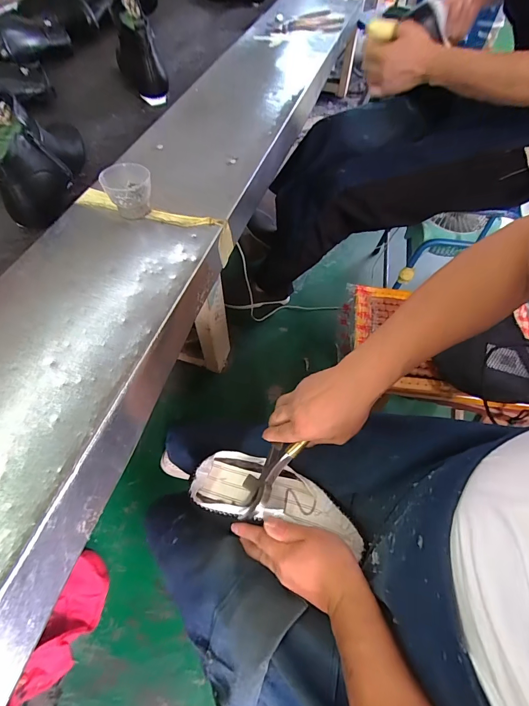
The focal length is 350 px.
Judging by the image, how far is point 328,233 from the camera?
0.910m

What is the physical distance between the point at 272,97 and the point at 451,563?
2.601 ft

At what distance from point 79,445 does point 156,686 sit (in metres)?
0.736

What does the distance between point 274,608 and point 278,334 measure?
0.853 meters

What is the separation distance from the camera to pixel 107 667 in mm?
739

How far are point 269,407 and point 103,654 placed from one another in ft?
2.274

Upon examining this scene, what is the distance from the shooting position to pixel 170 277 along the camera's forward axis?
431 millimetres

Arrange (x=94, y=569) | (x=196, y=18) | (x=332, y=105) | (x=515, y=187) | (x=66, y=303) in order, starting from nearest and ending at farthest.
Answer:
1. (x=66, y=303)
2. (x=515, y=187)
3. (x=94, y=569)
4. (x=196, y=18)
5. (x=332, y=105)

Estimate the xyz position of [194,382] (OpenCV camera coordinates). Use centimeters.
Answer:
(-21.4, 9.0, 107.9)

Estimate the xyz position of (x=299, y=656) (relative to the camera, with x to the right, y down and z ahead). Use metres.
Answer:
(0.036, 0.306, 0.355)

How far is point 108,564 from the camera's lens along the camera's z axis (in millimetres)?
833

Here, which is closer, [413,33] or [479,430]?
[479,430]

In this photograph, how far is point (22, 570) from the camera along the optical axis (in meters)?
0.274

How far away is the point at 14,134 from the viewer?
1.494 ft

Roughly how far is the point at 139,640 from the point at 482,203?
1.212 meters

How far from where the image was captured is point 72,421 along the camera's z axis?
340 mm

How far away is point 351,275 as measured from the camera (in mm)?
1345

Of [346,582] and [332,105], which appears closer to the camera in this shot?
[346,582]

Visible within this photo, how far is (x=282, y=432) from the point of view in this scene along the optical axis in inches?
16.70

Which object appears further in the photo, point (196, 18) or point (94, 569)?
point (196, 18)

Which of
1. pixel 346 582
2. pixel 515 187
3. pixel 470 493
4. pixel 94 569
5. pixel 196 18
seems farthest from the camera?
pixel 196 18

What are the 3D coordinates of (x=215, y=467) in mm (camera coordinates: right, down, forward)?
(-65, 152, 466)

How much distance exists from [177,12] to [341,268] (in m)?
0.921
